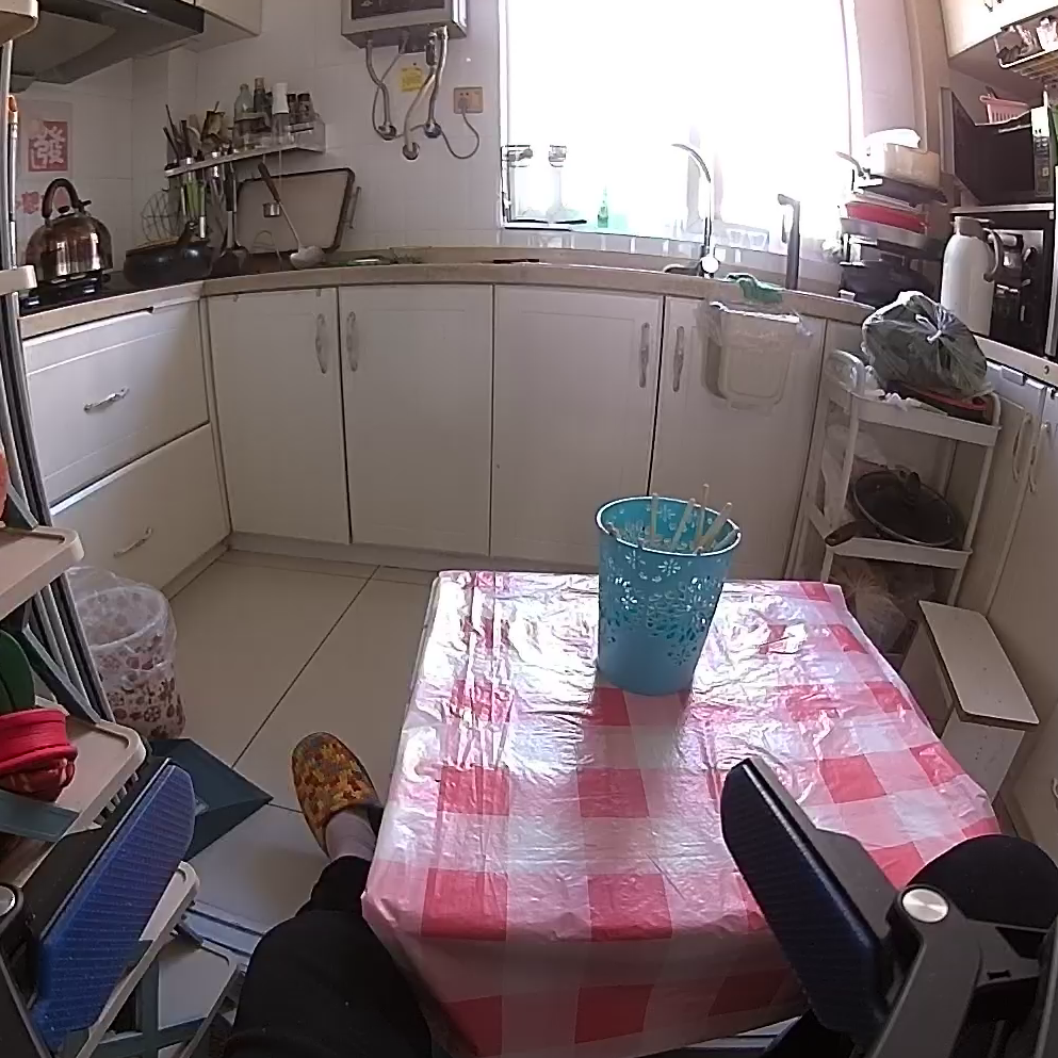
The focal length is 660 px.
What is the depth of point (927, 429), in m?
0.97
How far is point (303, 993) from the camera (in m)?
0.35
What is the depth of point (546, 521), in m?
1.54
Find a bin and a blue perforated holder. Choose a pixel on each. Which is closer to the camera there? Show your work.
Bin: pixel (128, 650), depth: about 98.1 cm
Blue perforated holder: pixel (661, 596), depth: about 54.0 cm
Compare the depths: 54.0 < 98.1
Answer: blue perforated holder
